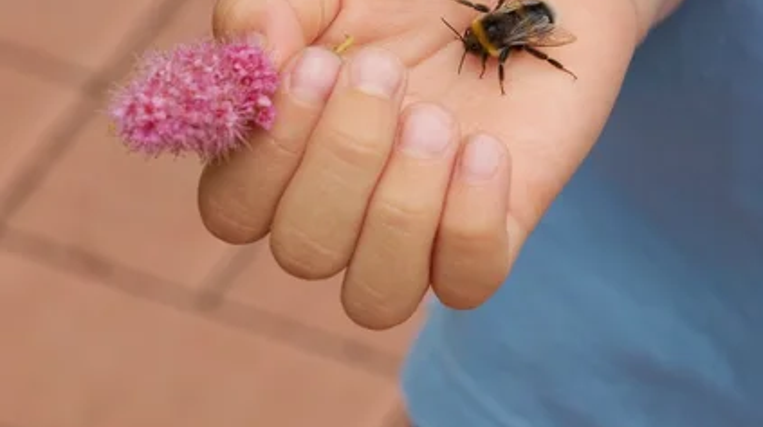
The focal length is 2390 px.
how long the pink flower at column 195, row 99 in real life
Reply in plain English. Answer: The span of the pink flower at column 195, row 99 along its longest direction is 0.029 m.
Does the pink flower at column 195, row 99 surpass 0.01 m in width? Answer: yep
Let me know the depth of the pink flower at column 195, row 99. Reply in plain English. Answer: The scene depth at the pink flower at column 195, row 99 is 0.412 m.
